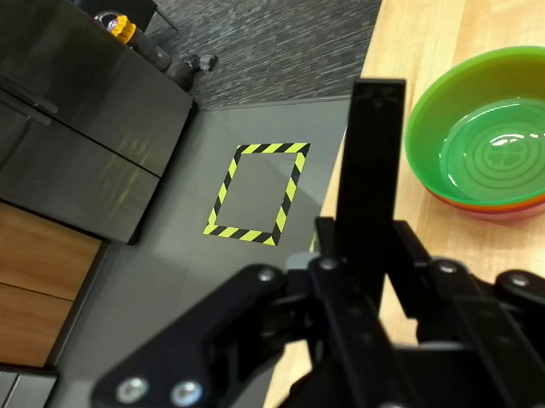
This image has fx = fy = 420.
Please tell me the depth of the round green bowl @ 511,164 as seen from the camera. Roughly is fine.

30 cm

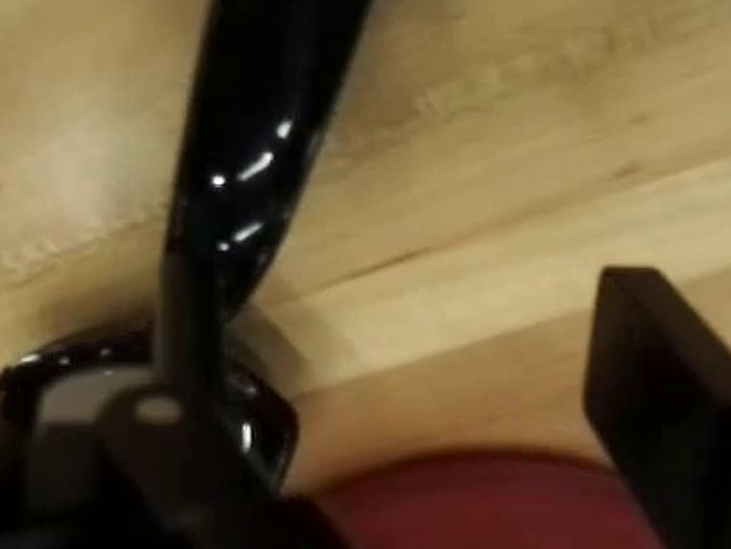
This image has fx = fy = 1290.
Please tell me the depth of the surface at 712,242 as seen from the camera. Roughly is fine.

23 cm

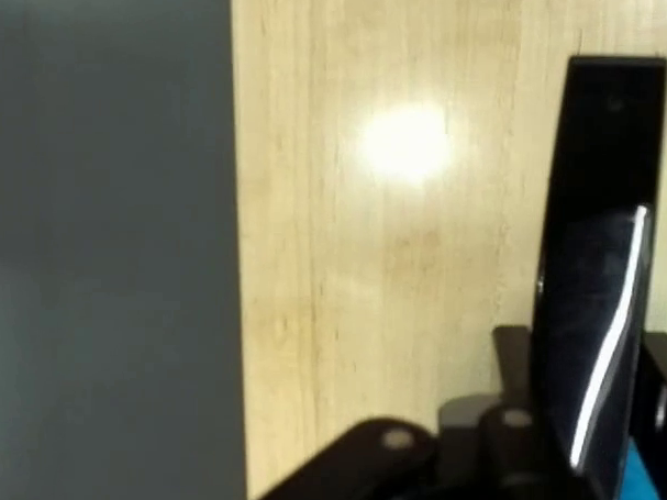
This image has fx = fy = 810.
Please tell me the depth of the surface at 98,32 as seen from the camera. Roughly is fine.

179 cm

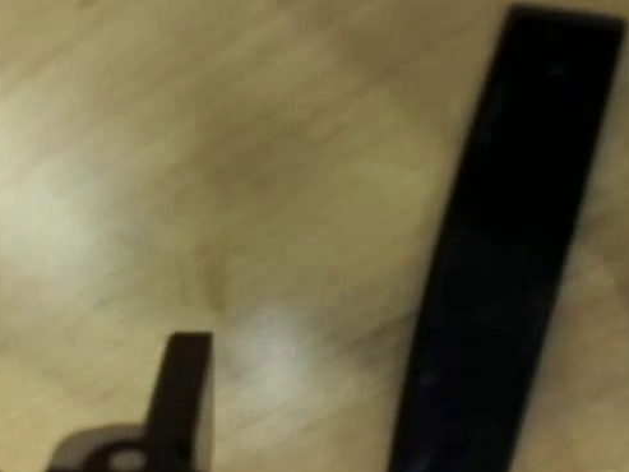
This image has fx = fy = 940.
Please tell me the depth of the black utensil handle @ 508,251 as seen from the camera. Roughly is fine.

15 cm

